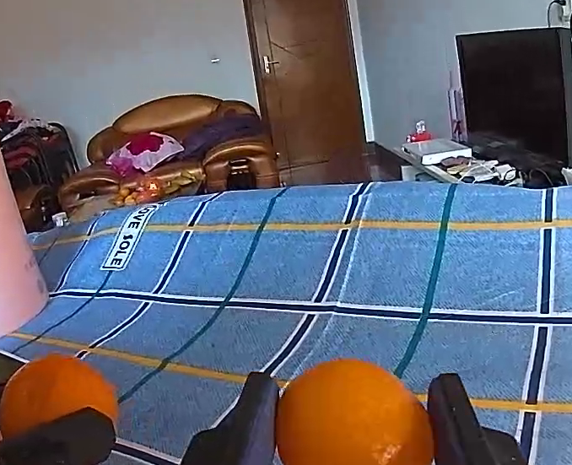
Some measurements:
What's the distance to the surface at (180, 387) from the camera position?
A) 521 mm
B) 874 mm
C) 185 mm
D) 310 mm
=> D
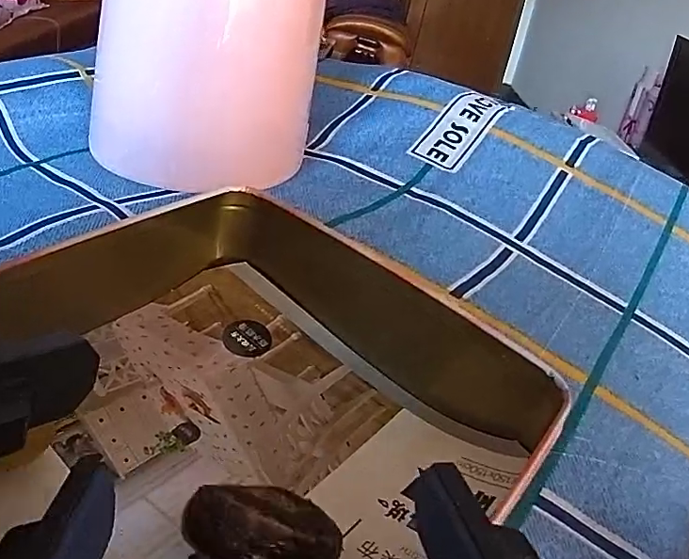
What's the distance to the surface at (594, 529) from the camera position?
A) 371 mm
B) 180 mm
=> B
